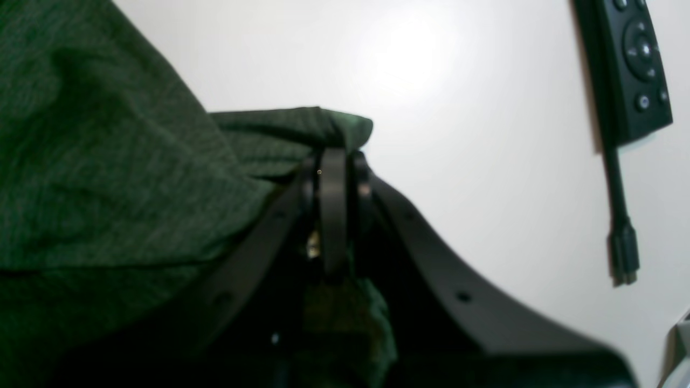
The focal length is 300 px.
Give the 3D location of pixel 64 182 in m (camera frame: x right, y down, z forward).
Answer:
(-0.094, -0.004, 0.098)

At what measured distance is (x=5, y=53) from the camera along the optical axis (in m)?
0.096

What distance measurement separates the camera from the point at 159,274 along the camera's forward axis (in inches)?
4.21

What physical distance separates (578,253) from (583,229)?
1.3 centimetres

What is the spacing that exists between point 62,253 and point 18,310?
2.5 cm

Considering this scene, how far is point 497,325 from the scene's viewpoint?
0.052 m

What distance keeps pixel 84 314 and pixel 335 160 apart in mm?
104

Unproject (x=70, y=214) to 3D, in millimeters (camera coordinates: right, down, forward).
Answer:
(-94, 7, 100)

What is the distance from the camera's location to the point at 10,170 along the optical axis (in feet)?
0.318

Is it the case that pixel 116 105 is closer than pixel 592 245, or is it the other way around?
pixel 116 105

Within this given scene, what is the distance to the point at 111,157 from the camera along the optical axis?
0.330 ft

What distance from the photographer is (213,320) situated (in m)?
0.053

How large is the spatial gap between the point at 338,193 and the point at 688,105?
0.208m

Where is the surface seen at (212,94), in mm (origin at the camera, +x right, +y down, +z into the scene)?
(-53, -40, 118)

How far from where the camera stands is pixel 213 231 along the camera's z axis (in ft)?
0.356

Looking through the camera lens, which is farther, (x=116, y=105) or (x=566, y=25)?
(x=566, y=25)

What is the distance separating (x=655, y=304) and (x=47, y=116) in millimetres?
312

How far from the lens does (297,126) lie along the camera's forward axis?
0.373 ft

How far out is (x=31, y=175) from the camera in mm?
97
